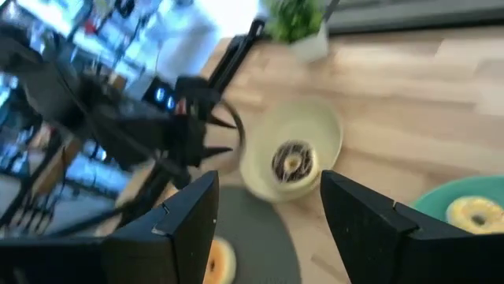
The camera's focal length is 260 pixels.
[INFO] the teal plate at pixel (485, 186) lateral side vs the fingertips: Right.
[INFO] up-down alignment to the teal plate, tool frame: Down 3.3 inches.
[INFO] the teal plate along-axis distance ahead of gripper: 5.4 inches.
